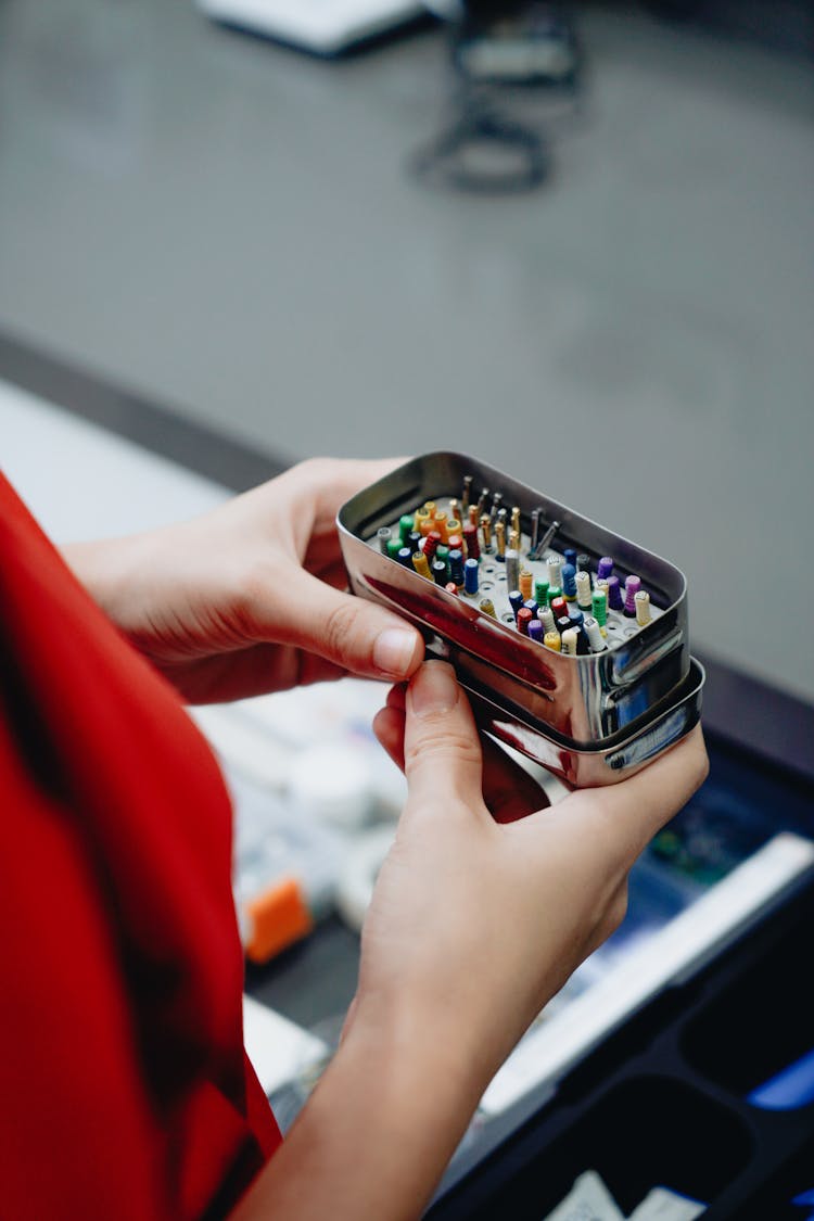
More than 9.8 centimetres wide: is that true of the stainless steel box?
No.
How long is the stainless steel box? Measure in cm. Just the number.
10.0
